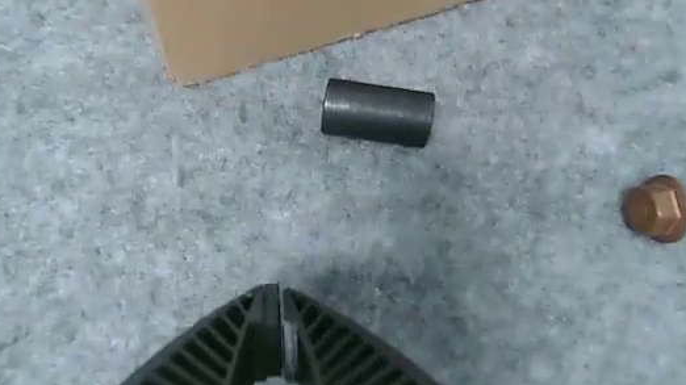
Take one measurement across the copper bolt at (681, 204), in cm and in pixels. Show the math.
Actual size ≈ 1.6 cm
Opposite edges: (681, 184), (681, 238)
Size in pixels = 238 - 184 = 54 px
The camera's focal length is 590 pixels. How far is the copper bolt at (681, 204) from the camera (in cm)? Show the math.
Depth = focal length * actual size / size in pixels = 590 * 1.6 / 54 = 17.5 cm
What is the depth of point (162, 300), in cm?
17.3
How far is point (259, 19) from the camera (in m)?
0.189
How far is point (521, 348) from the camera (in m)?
0.170
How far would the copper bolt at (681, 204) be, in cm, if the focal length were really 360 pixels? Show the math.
Depth = focal length * actual size / size in pixels = 360 * 1.6 / 54 = 10.7 cm
